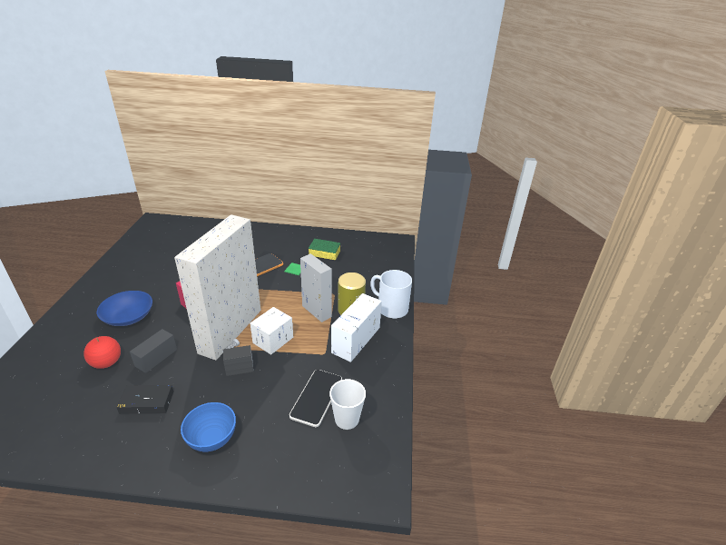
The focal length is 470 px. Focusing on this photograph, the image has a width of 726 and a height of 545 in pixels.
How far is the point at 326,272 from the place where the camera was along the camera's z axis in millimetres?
1189

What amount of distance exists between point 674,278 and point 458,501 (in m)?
1.165

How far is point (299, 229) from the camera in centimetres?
166.9

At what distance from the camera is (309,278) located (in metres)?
1.229

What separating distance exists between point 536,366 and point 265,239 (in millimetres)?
1575

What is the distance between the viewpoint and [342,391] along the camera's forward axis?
1.012 metres

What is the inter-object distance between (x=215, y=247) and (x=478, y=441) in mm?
1511

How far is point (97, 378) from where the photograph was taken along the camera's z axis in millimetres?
1087

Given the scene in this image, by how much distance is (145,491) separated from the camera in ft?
2.865

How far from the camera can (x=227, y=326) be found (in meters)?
1.155

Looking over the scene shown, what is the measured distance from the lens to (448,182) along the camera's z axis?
231.1cm

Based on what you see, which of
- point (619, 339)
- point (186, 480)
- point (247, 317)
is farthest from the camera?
point (619, 339)

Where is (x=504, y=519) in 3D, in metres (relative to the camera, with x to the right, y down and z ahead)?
(0.531, 0.927, 1.751)

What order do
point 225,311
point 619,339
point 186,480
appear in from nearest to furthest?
point 186,480, point 225,311, point 619,339

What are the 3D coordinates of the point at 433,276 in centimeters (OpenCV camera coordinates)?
(40.1, 2.3, 265.1)

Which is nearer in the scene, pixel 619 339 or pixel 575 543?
pixel 575 543

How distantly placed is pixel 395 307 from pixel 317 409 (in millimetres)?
373

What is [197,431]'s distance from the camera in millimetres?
973

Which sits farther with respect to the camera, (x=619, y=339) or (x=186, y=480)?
(x=619, y=339)

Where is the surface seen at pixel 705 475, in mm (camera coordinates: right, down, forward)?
(1420, 841, 1930)

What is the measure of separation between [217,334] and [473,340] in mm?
1713

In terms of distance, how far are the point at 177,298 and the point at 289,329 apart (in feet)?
1.238
